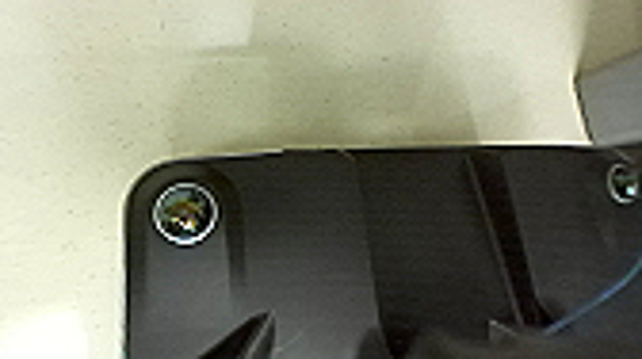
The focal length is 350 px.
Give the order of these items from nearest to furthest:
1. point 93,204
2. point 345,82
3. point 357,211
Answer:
point 357,211, point 93,204, point 345,82

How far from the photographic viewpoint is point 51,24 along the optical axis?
57.3 cm

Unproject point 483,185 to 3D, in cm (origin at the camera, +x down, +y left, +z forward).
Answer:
(0.7, -20.7, 44.1)

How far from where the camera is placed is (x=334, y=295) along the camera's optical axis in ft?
1.094

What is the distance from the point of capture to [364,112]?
2.304ft

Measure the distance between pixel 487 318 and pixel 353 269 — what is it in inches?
7.03

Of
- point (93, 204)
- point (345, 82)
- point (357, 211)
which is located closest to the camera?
point (357, 211)

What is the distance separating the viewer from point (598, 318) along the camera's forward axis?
1.330 ft

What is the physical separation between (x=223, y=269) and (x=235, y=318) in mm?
45

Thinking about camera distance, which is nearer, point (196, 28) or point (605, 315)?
point (605, 315)

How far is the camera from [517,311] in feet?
1.321

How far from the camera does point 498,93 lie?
0.802 meters

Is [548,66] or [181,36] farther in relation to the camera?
[548,66]

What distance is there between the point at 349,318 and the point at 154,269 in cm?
18.3

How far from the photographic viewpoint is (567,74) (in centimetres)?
86.9

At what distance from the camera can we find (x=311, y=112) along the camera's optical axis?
0.671m

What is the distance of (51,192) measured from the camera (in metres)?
0.539

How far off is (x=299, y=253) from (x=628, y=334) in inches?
16.20

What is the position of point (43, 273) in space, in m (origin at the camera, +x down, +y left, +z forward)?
(0.140, 0.415, 0.521)

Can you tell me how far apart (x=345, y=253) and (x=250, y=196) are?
110 millimetres

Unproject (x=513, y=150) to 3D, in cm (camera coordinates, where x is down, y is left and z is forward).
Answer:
(-3.6, -24.1, 43.3)

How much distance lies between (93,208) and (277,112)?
1.123 feet
